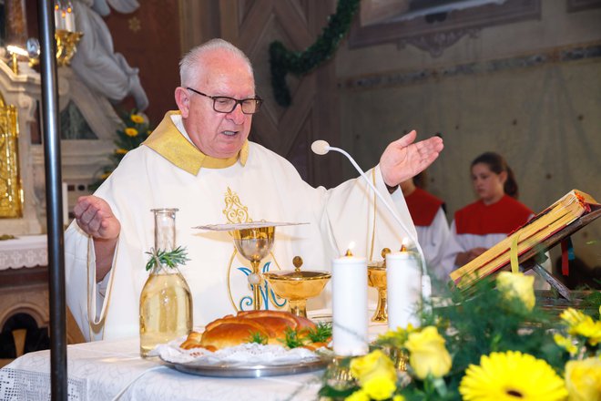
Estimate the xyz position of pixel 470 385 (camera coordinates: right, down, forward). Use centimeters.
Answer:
(22, 24, 110)

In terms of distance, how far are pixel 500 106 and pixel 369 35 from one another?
2061 mm

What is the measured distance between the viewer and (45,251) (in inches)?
245

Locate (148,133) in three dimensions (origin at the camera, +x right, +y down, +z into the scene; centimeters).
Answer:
(-137, -60, 770)

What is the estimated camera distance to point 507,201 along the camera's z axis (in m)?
8.02

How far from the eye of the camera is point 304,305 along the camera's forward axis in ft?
7.56

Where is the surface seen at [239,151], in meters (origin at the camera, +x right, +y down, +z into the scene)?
(-0.26, -0.20, 3.58)

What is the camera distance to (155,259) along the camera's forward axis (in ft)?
6.60

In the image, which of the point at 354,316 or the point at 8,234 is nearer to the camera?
the point at 354,316

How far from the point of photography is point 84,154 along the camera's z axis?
775 cm

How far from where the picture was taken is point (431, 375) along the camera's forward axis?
1.16 meters

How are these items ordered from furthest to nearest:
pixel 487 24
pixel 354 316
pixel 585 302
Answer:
pixel 487 24 → pixel 585 302 → pixel 354 316

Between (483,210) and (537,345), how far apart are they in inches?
275

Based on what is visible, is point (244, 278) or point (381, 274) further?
point (244, 278)

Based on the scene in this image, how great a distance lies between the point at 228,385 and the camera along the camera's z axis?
5.63ft

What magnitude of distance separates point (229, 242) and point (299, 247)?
33 centimetres

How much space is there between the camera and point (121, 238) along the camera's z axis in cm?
298

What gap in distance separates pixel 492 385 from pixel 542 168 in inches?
361

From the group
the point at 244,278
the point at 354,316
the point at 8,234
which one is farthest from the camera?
the point at 8,234

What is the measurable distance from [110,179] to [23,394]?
1325mm

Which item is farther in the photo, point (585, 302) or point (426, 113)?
point (426, 113)

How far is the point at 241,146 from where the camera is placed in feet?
11.4

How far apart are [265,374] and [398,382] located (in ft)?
1.80
